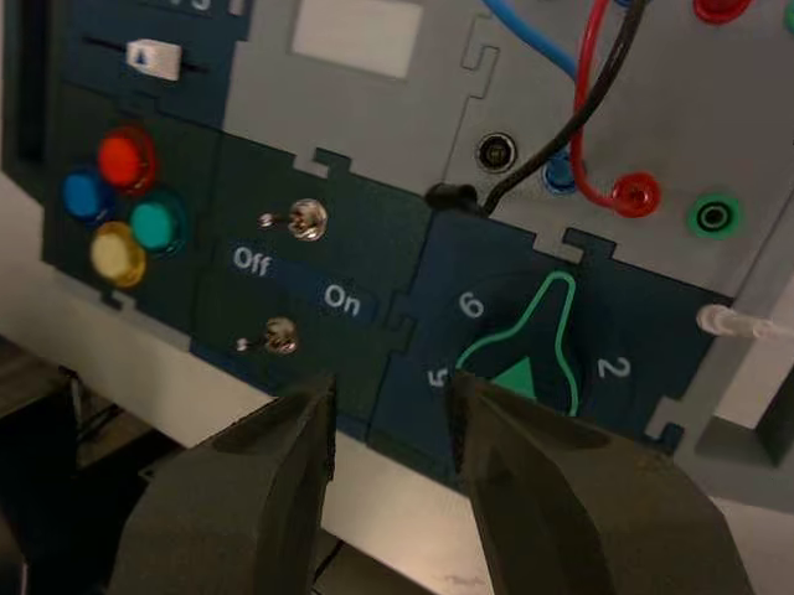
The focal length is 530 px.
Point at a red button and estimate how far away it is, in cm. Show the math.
Position in the image: (127, 148)
Endpoints: (127, 127), (127, 192)
Apparent span = 192 - 127 = 65 px
Physical span ≈ 3.0 cm
Distance = focal length · physical span / apparent span = 530 · 3.0 / 65 = 24.5 cm
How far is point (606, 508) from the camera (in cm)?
7.1
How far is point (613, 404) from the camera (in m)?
0.181
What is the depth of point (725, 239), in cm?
15.6
